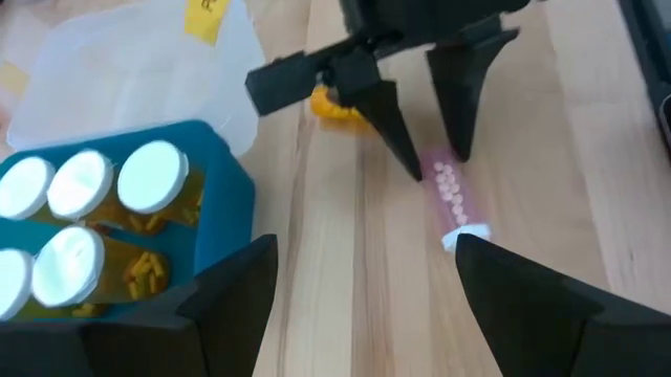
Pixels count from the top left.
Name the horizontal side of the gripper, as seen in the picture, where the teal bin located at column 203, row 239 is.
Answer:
left
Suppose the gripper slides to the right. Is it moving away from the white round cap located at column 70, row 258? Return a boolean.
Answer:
true
